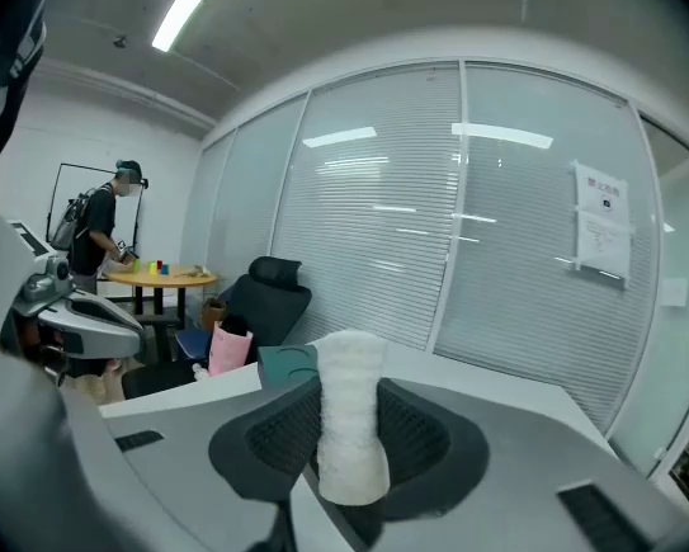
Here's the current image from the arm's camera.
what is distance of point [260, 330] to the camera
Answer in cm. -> Approximately 92 cm.
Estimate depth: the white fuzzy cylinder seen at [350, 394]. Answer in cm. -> Approximately 9 cm.
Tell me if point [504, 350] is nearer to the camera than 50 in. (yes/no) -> Yes.
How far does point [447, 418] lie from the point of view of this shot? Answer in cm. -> Approximately 5 cm.
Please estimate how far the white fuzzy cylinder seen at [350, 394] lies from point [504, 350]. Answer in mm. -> Approximately 899 mm.
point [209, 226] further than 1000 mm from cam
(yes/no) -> Yes.
